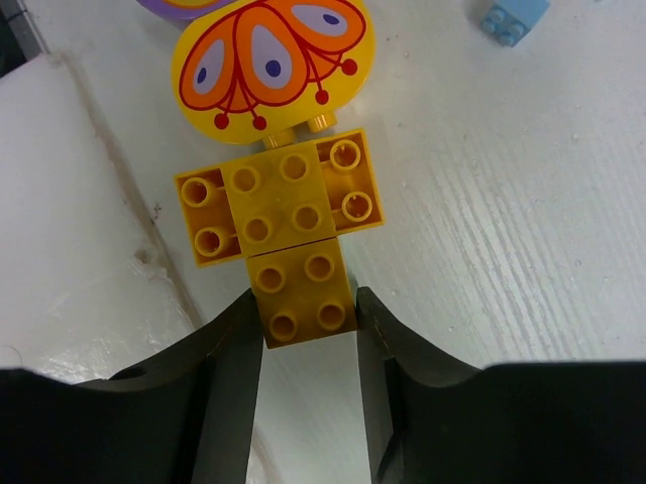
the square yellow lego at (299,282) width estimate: 3.0 cm
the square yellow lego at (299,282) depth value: 12.9 cm
